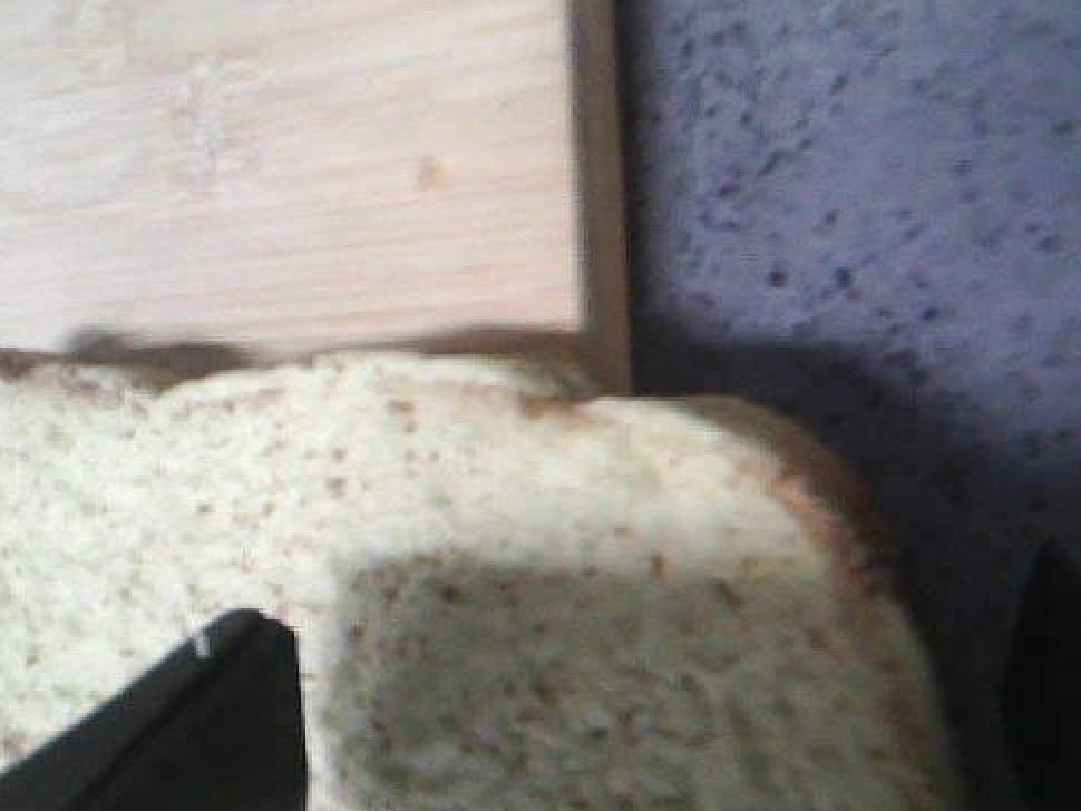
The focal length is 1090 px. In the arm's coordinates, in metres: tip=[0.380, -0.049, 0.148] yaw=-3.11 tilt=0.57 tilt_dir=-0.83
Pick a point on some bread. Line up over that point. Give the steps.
Bread: pixel (620, 696)
Going straight down, the gripper lands at: (680, 667)
Gap right in the picture ≈ -0.007 m
Gap up in the picture ≈ -0.004 m
Picture right, in the arm's axes = (cos(yaw), sin(yaw)) = (cos(-3.11), sin(-3.11)) = (-1.000, -0.032)
Picture up, in the arm's axes = (-sin(yaw), cos(yaw)) = (0.032, -1.000)
Move = gap right × picture right + gap up × picture up = -0.007 × (-1.000, -0.032) + (-0.004) × (0.032, -1.000) = (0.007, 0.004) m
Goal = tip + move = (0.380, -0.049) + (0.007, 0.004) = (0.387, -0.045) m
Distance to move = √(0.007² + 0.004²) = 0.008 m
Already lined up (within 0.02 m)? 0.008 < 0.02, so yes
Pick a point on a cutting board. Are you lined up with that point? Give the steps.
Cutting board: pixel (317, 128)
Going straight down, the gripper lands at: (680, 667)
Gap right in the picture ≈ -0.062 m
Gap up in the picture ≈ 0.074 m
Picture right, in the arm's axes = (cos(yaw), sin(yaw)) = (cos(-3.11), sin(-3.11)) = (-1.000, -0.032)
Picture up, in the arm's axes = (-sin(yaw), cos(yaw)) = (0.032, -1.000)
Move = gap right × picture right + gap up × picture up = -0.062 × (-1.000, -0.032) + 0.074 × (0.032, -1.000) = (0.064, -0.072) m
Goal = tip + move = (0.380, -0.049) + (0.064, -0.072) = (0.444, -0.121) m
Distance to move = √(0.064² + (-0.072)²) = 0.096 m
Lined up (within 0.02 m)? 0.096 ≥ 0.02, so no
